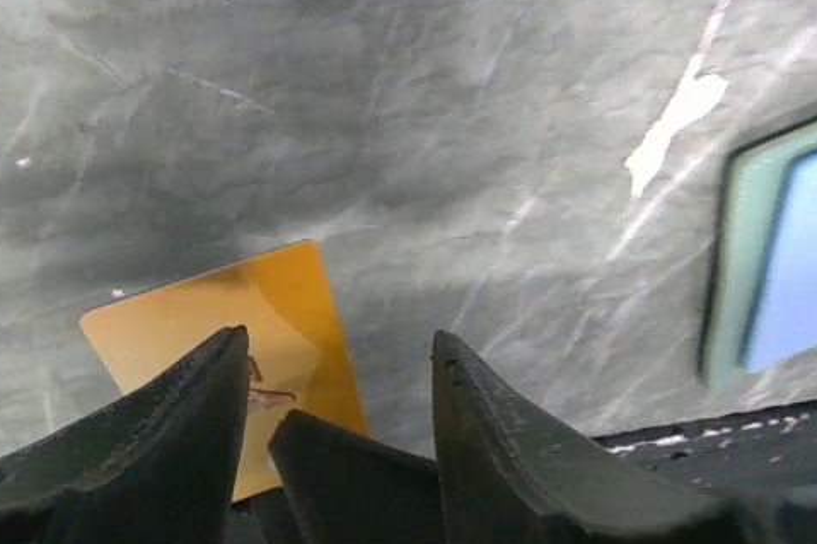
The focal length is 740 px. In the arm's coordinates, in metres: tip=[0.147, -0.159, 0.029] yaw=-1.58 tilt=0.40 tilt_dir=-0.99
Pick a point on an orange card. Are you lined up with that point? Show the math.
Orange card: at (266, 295)
Spot straight below the gripper: (305, 269)
Offset right in the image ≈ -0.009 m
Offset up in the image ≈ -0.006 m
Image right, in the arm's axes = (cos(yaw), sin(yaw)) = (cos(-1.58), sin(-1.58)) = (-0.009, -1.000)
Image up, in the arm's axes = (-sin(yaw), cos(yaw)) = (1.000, -0.009)
Move = offset right · image right + offset up · image up = -0.009 · (-0.009, -1.000) + (-0.006) · (1.000, -0.009) = (-0.006, 0.009) m
Target = tip + move = (0.147, -0.159) + (-0.006, 0.009) = (0.141, -0.150) m
Distance to move = √((-0.006)² + 0.009²) = 0.011 m
Lined up (within 0.02 m)? 0.011 < 0.02, so yes
